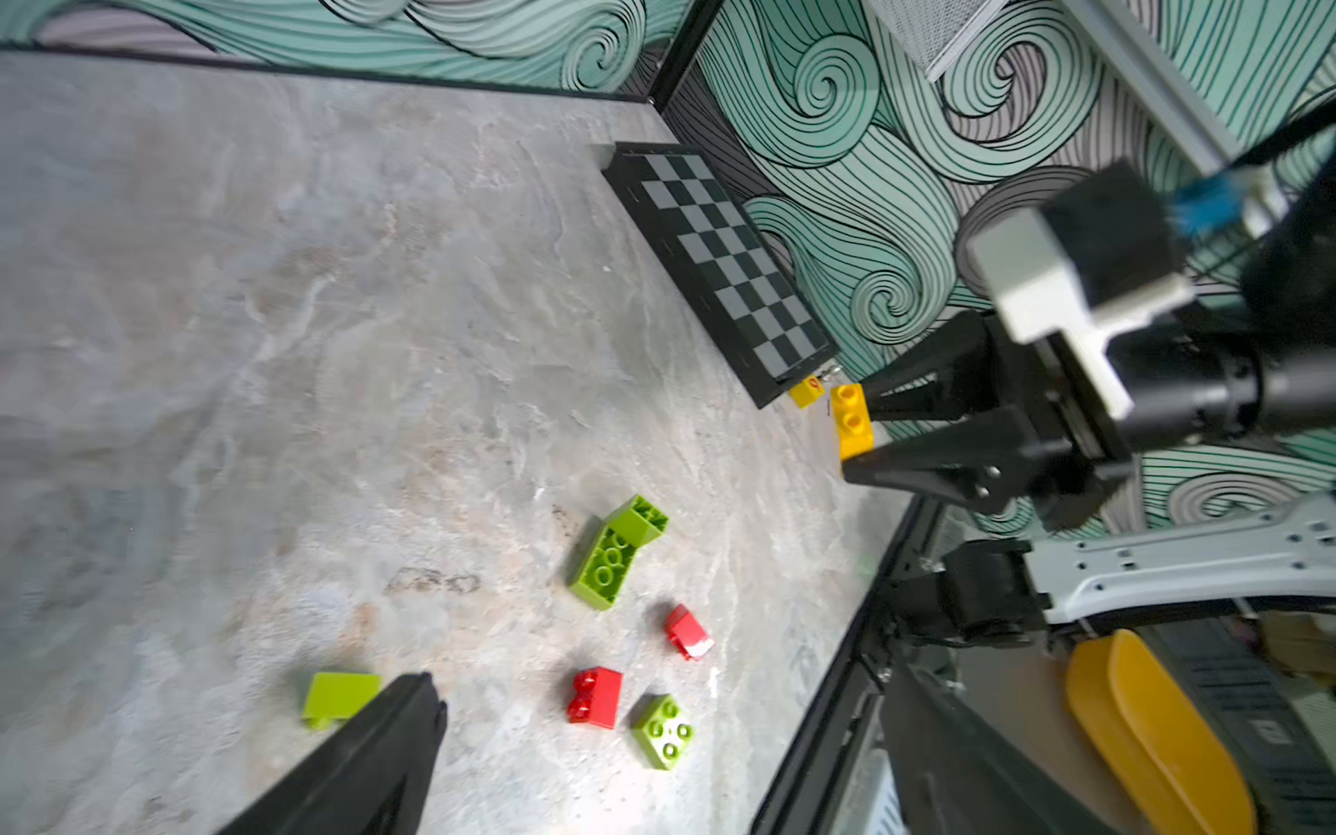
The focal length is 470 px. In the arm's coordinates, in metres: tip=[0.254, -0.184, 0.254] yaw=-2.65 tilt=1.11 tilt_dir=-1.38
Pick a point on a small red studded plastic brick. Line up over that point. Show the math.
Small red studded plastic brick: pixel (591, 708)
Spot straight below the gripper: (445, 724)
Offset right in the picture ≈ 0.083 m
Offset up in the picture ≈ 0.008 m
Picture right, in the arm's axes = (cos(yaw), sin(yaw)) = (cos(-2.65), sin(-2.65)) = (-0.882, -0.472)
Picture up, in the arm's axes = (-sin(yaw), cos(yaw)) = (0.472, -0.882)
Move = offset right · picture right + offset up · picture up = 0.083 · (-0.882, -0.472) + 0.008 · (0.472, -0.882) = (-0.069, -0.046) m
New position = tip + move = (0.254, -0.184) + (-0.069, -0.046) = (0.185, -0.230) m
Distance to move = √((-0.069)² + (-0.046)²) = 0.083 m
Lined up before the move (within 0.02 m)? 0.083 ≥ 0.02, so no
